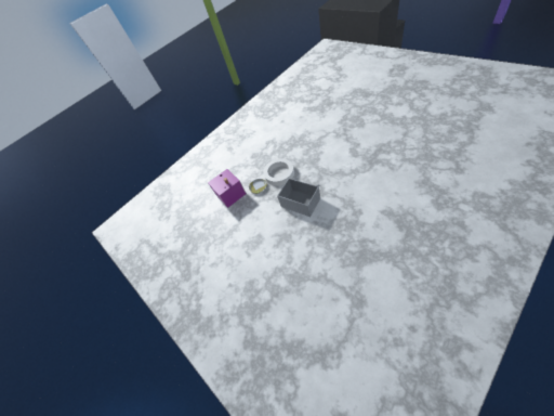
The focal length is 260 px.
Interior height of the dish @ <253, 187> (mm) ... 9 mm
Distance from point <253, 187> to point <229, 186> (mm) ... 98 mm
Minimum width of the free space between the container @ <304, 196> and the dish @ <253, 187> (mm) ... 83 mm
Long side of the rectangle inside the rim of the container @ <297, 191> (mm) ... 100 mm
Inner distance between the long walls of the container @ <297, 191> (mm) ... 71 mm
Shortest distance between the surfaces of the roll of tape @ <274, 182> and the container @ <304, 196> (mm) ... 36 mm
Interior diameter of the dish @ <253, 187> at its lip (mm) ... 61 mm
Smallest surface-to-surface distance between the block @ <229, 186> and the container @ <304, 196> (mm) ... 142 mm
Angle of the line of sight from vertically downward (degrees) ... 38°
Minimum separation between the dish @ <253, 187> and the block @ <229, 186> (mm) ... 13 mm
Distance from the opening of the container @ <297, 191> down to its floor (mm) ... 57 mm
